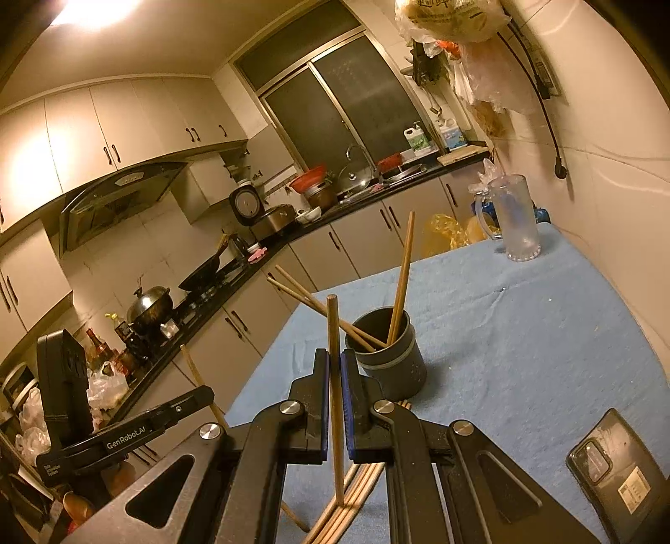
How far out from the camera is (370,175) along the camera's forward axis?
6.085 ft

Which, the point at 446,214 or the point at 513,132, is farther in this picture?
the point at 446,214

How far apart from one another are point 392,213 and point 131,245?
1.633 m

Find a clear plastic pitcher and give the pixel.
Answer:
(517,218)

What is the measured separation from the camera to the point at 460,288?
1.405ft

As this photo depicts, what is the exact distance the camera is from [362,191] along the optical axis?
1.851 meters

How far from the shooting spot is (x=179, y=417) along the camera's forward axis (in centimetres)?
16.1

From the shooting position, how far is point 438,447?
6.1 cm

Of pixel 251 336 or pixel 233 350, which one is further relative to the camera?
pixel 251 336

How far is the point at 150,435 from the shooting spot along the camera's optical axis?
0.380ft

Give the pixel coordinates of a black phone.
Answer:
(620, 477)

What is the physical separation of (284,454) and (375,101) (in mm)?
2168

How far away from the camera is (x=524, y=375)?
0.225m

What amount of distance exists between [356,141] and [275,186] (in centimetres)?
80.8

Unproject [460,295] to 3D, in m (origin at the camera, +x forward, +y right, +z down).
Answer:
(0.413, 0.229, 0.011)

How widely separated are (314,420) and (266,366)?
0.500 meters

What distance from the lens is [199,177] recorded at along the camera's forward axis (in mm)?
1496

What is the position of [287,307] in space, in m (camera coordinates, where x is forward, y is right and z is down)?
(1.590, -0.266, 0.115)

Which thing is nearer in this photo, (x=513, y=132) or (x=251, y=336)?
(x=513, y=132)
